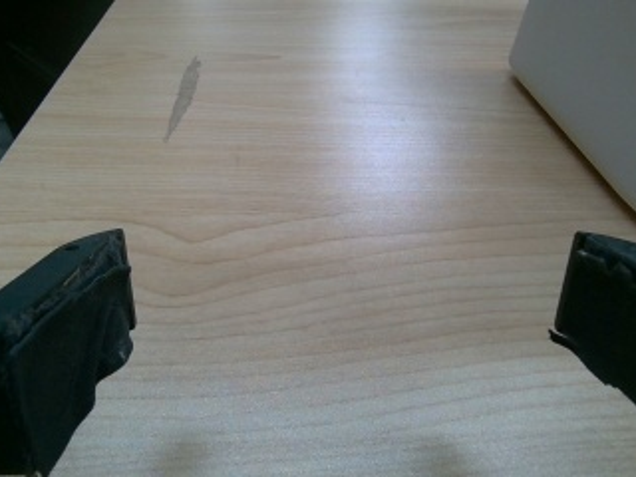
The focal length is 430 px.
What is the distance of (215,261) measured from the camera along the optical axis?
15.5 centimetres

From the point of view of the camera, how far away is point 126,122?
0.21 m

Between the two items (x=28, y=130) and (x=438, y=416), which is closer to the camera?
(x=438, y=416)

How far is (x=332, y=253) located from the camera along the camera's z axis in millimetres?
162

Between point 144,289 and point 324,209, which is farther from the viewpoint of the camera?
point 324,209

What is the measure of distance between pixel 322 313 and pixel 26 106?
50.25 inches

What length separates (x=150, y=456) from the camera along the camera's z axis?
0.353ft

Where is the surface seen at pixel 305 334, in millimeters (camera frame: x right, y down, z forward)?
(-4, 30, 136)

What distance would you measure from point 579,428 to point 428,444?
0.04 metres

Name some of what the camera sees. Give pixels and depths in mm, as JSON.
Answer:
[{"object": "white box", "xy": [635, 100], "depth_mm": 176}]

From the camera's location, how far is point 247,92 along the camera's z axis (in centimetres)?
24.4

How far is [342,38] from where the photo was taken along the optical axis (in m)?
0.31

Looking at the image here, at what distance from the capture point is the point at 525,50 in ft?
0.82

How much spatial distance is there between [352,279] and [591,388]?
3.10 inches

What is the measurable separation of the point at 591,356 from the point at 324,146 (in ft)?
0.50

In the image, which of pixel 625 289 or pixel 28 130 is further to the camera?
pixel 28 130

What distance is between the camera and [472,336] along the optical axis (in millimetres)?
140

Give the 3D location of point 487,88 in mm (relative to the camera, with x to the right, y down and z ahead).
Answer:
(103, -92, 267)
